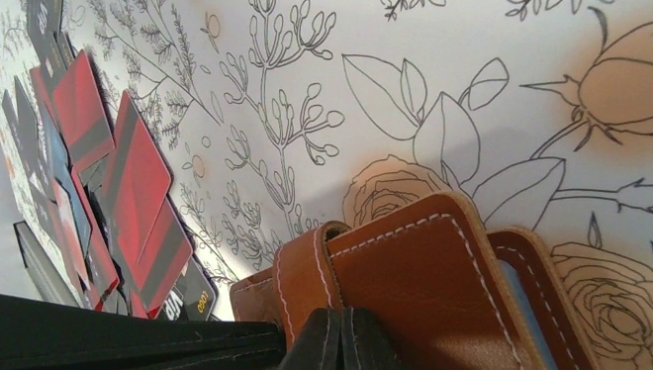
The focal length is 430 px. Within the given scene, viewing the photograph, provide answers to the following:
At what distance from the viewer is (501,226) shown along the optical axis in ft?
0.26

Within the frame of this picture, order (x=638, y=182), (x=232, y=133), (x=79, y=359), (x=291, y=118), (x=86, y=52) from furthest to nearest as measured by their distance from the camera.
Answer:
(x=86, y=52) > (x=232, y=133) > (x=291, y=118) > (x=79, y=359) > (x=638, y=182)

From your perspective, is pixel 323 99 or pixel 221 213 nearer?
pixel 323 99

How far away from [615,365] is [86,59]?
250 millimetres

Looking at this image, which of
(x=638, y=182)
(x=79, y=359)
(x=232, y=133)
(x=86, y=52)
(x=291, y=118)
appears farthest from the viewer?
(x=86, y=52)

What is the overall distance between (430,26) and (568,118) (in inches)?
1.20

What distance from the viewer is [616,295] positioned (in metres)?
0.07

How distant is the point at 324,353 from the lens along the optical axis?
0.07 meters

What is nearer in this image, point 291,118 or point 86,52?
point 291,118

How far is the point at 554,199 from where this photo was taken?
7.2 cm

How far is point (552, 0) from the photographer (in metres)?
0.06

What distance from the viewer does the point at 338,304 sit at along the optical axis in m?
0.10

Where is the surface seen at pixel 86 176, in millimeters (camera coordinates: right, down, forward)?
(-155, -5, 278)

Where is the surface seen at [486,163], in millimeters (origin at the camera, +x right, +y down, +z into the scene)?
(30, -4, 79)

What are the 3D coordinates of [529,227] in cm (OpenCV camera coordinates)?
(3.7, 0.8, 7.6)

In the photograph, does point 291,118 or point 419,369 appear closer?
point 419,369

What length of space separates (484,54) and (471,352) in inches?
2.04

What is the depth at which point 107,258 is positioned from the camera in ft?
0.94

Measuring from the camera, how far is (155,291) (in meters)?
0.23

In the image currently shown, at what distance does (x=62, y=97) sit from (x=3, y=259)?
0.51 m

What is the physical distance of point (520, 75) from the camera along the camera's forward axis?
7.1 cm

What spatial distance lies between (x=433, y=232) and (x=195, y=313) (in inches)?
6.14

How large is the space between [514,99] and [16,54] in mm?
412
